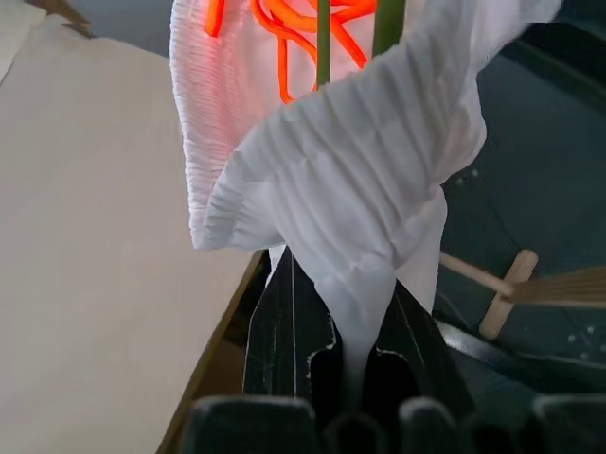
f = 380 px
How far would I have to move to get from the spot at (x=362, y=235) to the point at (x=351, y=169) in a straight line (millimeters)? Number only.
11
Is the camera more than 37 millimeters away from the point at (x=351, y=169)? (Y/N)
Y.
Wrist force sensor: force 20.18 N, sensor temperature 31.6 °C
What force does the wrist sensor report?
20.18 N
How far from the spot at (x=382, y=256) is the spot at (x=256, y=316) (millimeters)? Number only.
24
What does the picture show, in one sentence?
A black gripper is holding up a piece of white gathered cloth beside a pale flat surface.
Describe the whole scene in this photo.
A dark gripper pinches a bunched piece of white fabric with a gathered edge, seen from close up. Bright orange cord and green stalk-like strips show at the top against the cloth. A pale flat surface fills the left side, while a dark area with a light wooden piece lies on the right.
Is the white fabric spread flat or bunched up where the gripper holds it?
Bunched up
